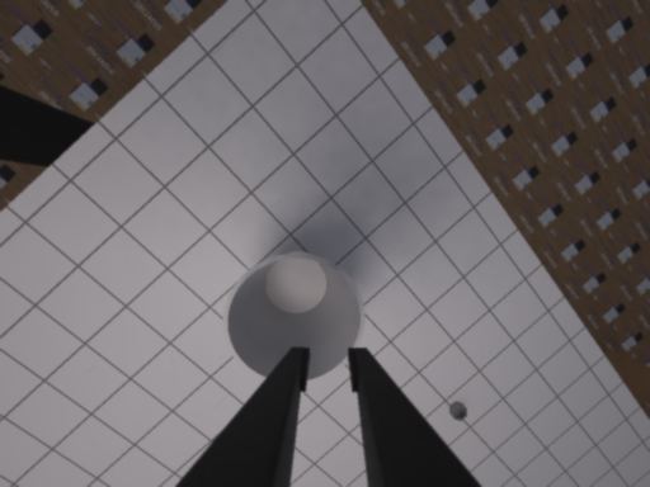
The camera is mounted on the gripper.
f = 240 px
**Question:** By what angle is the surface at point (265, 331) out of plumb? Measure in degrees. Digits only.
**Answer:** 10

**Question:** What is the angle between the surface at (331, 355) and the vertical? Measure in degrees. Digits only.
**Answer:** 10

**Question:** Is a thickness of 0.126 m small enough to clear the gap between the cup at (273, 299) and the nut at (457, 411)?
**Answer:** yes

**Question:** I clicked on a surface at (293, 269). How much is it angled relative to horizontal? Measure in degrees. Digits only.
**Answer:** 0

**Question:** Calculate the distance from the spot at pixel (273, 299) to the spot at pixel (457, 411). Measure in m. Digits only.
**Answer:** 0.241

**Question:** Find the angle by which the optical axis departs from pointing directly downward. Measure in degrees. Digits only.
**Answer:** 11

